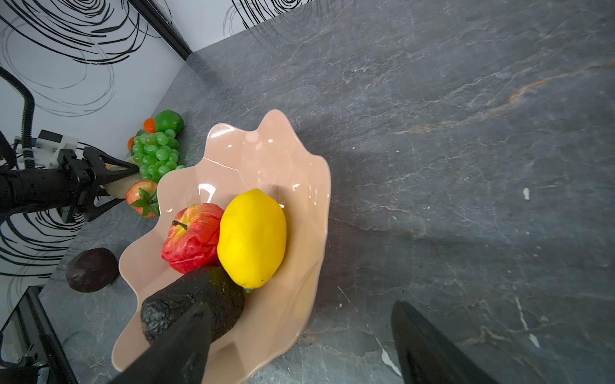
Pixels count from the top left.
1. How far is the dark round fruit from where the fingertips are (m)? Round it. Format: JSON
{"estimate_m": 0.40}
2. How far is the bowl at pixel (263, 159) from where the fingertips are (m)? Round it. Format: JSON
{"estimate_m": 0.19}
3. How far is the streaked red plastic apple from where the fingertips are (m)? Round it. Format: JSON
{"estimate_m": 0.14}
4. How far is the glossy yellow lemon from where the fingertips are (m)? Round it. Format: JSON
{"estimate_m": 0.10}
